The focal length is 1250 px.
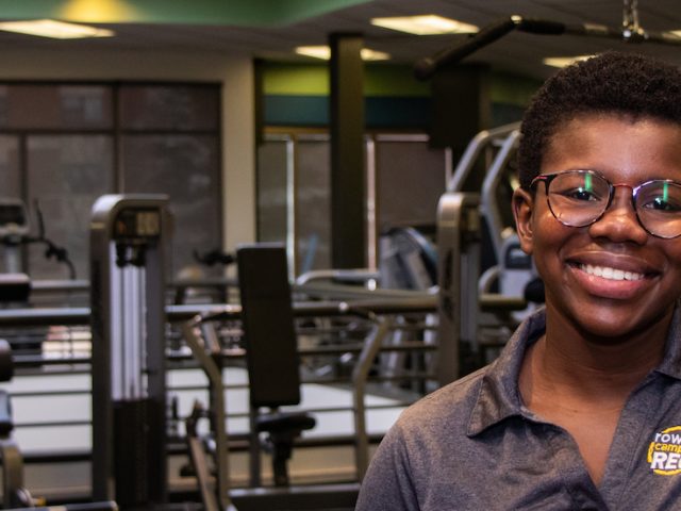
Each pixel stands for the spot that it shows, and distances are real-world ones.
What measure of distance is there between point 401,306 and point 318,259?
31.5ft

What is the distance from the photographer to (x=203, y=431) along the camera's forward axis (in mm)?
5707

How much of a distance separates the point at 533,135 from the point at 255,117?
12.7 m

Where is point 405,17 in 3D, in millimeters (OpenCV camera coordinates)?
(549, -1996, 10531)

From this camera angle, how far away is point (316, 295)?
7.30 metres

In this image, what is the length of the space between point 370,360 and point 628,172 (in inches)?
134

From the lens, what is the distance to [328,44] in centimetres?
1205

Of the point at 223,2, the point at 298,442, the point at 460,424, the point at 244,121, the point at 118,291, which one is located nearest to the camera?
the point at 460,424

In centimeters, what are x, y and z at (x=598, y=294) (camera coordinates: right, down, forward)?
(19, 3, 94)

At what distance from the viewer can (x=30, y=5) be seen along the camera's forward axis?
10.8 m

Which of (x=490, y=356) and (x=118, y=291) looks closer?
(x=118, y=291)

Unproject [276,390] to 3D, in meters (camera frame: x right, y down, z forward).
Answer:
(-0.21, 0.45, 4.16)

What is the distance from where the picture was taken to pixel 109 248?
3.76 meters

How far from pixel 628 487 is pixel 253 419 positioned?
3587 mm

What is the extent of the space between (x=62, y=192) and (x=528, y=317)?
1272 cm

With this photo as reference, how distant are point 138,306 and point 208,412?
1.70 feet

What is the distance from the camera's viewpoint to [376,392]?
272 inches

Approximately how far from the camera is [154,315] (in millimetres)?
3893

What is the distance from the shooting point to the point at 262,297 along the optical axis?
425cm

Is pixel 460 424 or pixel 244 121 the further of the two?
pixel 244 121

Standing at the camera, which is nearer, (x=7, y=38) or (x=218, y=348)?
(x=218, y=348)

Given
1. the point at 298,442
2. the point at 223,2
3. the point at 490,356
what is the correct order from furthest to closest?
1. the point at 223,2
2. the point at 490,356
3. the point at 298,442

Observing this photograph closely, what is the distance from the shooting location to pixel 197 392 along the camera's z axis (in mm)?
6992
